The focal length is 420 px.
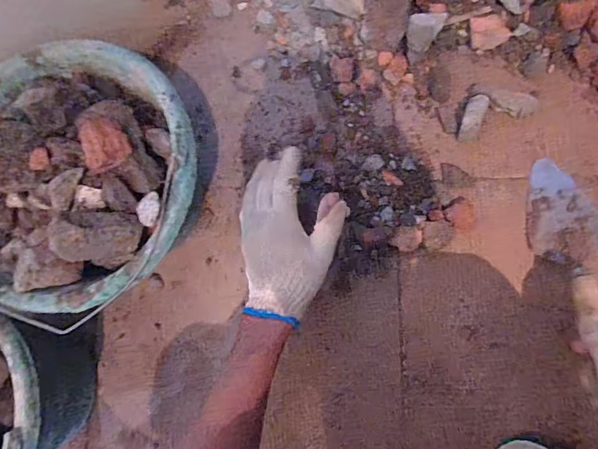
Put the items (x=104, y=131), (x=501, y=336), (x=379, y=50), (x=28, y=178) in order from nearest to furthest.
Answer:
(x=104, y=131) → (x=28, y=178) → (x=501, y=336) → (x=379, y=50)

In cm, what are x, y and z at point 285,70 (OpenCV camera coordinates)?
(-1.6, -21.1, 57.9)

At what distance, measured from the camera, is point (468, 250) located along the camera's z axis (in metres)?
0.51

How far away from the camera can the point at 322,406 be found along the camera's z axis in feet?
1.71

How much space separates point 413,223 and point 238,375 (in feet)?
0.89

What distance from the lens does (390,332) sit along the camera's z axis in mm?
517

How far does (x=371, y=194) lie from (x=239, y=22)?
309mm

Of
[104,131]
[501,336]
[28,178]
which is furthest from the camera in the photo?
[501,336]

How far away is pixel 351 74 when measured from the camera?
1.802 feet

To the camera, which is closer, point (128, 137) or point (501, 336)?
point (128, 137)

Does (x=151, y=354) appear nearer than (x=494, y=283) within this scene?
No

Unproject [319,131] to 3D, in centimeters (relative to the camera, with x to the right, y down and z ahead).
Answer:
(3.0, -12.5, 56.2)

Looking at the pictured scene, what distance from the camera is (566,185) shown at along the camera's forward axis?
48.5cm

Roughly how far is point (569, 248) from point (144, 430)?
0.57 meters

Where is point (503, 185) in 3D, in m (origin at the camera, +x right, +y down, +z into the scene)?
(0.260, -0.049, 0.513)

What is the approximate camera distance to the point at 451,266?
0.51 meters

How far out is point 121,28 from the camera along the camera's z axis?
54.9 cm

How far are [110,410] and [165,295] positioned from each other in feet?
0.52

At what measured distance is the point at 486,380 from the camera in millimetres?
494

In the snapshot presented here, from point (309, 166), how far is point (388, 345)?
0.821 feet

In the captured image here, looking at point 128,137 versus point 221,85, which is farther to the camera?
point 221,85

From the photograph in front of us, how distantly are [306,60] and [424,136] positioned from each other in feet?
0.62

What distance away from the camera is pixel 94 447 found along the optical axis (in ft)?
1.81
